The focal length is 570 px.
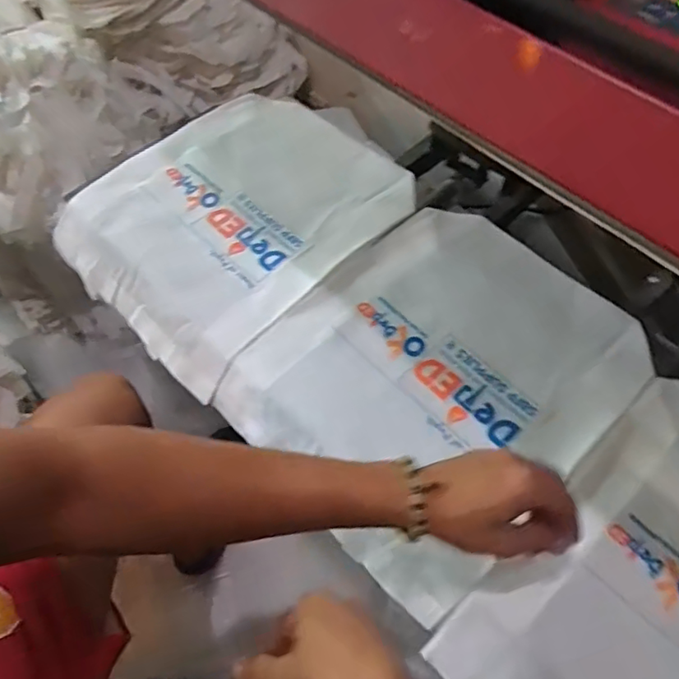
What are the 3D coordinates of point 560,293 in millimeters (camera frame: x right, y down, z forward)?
(261, -54, 673)

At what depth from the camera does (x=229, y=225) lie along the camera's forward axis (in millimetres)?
715

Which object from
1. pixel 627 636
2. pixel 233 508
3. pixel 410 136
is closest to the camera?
pixel 233 508

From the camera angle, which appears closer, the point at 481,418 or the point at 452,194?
the point at 481,418

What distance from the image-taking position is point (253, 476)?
401 mm

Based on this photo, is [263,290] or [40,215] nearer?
[263,290]

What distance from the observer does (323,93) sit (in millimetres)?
1242

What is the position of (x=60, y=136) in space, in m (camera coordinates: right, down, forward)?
(-0.437, -0.319, 0.893)

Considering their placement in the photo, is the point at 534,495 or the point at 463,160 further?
the point at 463,160

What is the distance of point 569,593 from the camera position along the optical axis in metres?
0.500

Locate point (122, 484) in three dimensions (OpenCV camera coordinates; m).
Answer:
(-0.141, 0.094, 0.373)

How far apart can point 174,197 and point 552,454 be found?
0.546 meters

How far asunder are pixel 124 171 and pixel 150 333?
0.842 feet

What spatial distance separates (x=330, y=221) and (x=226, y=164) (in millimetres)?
188

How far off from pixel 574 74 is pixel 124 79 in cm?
98.1

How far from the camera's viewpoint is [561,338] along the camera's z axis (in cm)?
64.4

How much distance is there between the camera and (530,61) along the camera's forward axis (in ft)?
0.885

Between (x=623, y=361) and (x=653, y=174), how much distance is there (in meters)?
0.393

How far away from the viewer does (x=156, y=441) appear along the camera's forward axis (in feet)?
1.258

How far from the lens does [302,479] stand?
40.8cm

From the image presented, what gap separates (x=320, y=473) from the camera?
411mm

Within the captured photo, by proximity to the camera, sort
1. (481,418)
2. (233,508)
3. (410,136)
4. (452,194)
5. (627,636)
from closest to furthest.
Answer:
(233,508) < (627,636) < (481,418) < (452,194) < (410,136)

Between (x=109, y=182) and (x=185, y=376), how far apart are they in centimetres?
29.9
